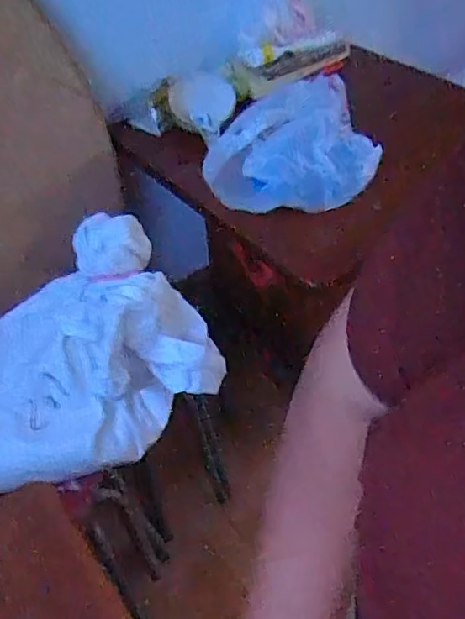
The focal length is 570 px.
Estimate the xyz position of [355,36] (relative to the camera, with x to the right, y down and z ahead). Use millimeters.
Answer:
(270, -602, 1317)

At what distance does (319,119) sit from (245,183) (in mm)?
161

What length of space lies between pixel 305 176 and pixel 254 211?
0.316 feet

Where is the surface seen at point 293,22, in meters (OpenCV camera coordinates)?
(0.123, -0.581, 1.203)

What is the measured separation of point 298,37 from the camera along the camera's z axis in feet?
4.065

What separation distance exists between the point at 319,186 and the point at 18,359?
539 mm

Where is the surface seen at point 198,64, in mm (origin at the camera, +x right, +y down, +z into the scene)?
(-64, -446, 1069)

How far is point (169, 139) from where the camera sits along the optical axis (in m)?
1.226

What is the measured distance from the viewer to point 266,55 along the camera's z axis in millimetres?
1244

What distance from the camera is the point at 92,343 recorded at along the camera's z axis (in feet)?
2.468

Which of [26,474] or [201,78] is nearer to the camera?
[26,474]

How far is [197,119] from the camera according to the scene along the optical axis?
1167 mm

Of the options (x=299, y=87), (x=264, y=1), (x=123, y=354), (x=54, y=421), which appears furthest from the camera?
(x=264, y=1)

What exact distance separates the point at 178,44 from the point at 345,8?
1.502 feet

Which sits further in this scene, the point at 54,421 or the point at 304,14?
the point at 304,14

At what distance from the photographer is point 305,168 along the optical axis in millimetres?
920

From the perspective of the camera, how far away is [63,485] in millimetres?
767

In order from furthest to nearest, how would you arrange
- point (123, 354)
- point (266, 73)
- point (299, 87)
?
point (266, 73)
point (299, 87)
point (123, 354)

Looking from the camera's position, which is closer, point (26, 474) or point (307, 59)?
point (26, 474)

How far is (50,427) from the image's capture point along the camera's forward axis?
2.484 feet

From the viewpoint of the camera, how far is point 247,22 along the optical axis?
1.112m

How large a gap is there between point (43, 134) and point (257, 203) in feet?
1.222

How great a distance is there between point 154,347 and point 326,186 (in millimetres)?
429
